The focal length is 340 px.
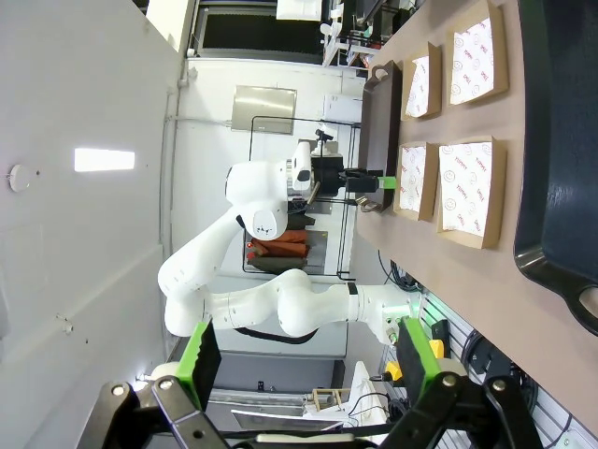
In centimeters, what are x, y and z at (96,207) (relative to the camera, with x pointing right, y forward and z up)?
(-172.3, 250.1, 21.0)

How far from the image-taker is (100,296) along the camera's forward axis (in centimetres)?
259.5

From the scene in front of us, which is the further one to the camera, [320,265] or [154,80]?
[320,265]

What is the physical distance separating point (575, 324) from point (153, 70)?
404.8 cm

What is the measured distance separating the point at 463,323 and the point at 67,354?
2.63 metres

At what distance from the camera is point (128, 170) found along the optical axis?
9.979 ft

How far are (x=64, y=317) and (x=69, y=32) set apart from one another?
81.09 inches

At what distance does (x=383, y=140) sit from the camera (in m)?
0.87

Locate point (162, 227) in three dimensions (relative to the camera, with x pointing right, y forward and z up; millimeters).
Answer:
(-1789, 4133, 56)

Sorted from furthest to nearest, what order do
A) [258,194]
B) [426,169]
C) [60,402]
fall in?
[60,402]
[258,194]
[426,169]

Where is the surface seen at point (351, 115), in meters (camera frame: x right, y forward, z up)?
(0.692, 4.351, 1.571)

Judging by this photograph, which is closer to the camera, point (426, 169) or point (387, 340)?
point (426, 169)

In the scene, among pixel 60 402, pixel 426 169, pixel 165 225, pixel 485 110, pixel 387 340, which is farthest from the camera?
pixel 165 225

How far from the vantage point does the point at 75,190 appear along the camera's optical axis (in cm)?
214.9

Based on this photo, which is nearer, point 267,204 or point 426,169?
point 426,169

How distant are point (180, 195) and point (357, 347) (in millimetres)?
3062

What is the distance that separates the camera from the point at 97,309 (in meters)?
2.56

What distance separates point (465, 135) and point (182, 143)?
440.0cm

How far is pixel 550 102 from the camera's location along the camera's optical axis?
0.27 meters

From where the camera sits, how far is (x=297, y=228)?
164.89 inches

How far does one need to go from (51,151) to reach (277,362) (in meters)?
3.87

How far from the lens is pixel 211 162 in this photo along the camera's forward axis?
14.318 ft

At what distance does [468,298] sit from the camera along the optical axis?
1.478ft
